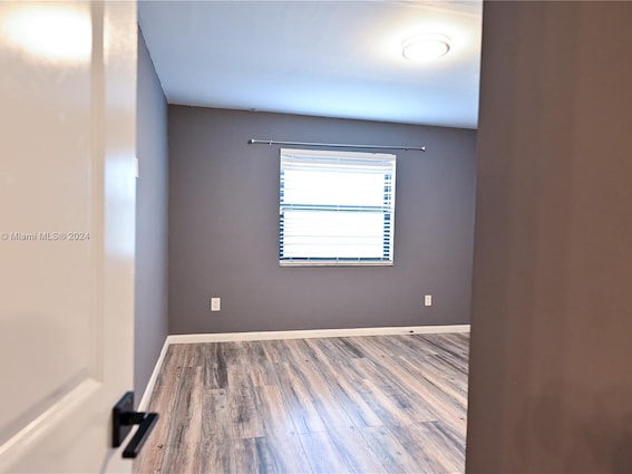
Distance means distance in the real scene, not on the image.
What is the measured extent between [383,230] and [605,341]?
335cm

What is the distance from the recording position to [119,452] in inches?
26.4

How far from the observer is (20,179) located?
420 millimetres

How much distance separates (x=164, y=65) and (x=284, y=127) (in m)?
1.40

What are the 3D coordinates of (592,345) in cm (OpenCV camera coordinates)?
(54, 21, 72)

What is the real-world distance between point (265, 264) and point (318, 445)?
205 cm

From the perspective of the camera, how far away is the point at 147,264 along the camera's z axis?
244cm

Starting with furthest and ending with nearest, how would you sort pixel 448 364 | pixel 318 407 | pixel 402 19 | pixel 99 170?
pixel 448 364 > pixel 318 407 > pixel 402 19 > pixel 99 170

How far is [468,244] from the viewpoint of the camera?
14.1ft

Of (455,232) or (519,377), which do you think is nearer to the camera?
(519,377)

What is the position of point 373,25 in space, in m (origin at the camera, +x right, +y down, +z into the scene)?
(0.32, -1.20, 2.03)

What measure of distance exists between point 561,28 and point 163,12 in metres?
1.91

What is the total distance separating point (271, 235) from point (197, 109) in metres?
1.44

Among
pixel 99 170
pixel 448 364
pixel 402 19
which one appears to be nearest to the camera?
pixel 99 170

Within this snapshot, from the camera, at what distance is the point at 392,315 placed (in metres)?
4.09

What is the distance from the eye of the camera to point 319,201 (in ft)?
12.5

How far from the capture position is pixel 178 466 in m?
1.71

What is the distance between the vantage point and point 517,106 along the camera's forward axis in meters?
0.88

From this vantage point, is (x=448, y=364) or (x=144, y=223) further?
(x=448, y=364)

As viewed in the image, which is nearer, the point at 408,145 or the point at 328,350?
the point at 328,350

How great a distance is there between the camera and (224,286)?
11.9 ft

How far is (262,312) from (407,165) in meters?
2.27

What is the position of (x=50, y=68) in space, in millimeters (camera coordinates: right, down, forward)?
(-352, -223, 462)
